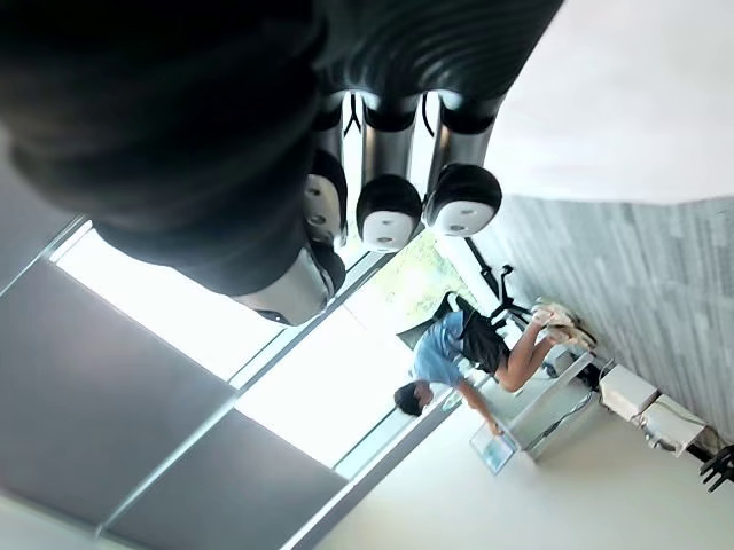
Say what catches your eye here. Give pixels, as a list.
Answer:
- person (460, 351)

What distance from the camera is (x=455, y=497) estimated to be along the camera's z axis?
2.533 meters

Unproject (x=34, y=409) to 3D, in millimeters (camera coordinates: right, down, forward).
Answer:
(-1666, 627, 1752)

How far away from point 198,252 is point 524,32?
81mm

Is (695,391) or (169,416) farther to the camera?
(169,416)

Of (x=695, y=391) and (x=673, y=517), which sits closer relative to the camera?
(x=695, y=391)

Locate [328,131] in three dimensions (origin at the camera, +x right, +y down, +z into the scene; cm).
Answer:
(-0.9, -4.8, 10.5)

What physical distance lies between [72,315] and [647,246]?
2.451 m

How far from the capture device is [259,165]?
0.062 m

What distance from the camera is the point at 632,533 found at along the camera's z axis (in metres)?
1.890

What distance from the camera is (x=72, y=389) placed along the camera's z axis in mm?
1816

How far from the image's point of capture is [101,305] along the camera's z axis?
177.8 centimetres

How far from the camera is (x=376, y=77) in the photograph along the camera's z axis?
0.245ft

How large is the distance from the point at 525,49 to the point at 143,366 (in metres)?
2.324

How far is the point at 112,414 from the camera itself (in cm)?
194.7

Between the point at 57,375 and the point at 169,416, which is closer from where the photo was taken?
the point at 57,375

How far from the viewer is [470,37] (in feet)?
0.226
